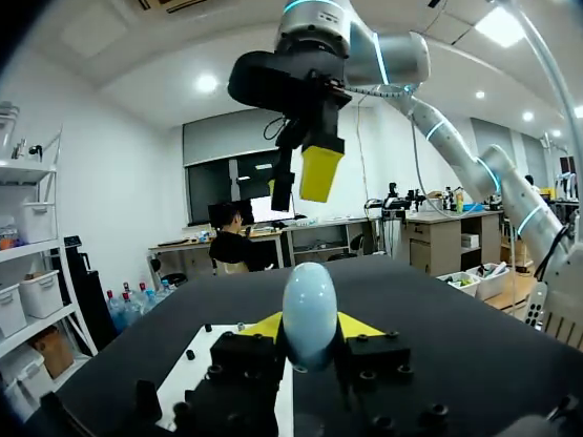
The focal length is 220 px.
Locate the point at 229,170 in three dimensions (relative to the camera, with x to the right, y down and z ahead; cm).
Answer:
(-91.8, -70.7, 312.9)

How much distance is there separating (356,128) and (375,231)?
1501 millimetres

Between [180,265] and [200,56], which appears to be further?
[180,265]

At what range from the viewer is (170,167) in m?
3.003

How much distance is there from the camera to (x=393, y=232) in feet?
7.184

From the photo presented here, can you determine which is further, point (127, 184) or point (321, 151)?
point (127, 184)

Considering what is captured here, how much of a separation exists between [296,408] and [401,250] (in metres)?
2.152

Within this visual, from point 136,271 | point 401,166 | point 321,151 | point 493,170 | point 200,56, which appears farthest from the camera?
point 401,166

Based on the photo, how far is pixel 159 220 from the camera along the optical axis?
2657 millimetres

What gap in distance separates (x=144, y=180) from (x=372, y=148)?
3.105 metres

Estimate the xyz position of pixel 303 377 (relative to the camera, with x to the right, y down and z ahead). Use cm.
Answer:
(0.9, 17.8, 20.1)

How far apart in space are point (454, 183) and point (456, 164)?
2888 mm

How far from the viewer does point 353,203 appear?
2825mm

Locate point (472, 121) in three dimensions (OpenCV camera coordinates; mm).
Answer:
(3171, -1834, 2687)

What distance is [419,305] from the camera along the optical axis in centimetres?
31.2

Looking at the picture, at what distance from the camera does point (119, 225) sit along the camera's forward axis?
1.852 meters

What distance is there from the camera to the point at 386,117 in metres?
2.708

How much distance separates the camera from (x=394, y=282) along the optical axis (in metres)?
0.440

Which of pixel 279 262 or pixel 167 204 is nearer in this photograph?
pixel 279 262

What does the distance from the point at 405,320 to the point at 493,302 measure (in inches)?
63.10

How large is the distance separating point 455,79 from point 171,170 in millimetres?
4170

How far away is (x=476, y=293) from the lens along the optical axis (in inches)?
45.59

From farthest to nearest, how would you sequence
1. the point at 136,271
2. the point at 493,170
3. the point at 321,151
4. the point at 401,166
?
1. the point at 401,166
2. the point at 136,271
3. the point at 493,170
4. the point at 321,151
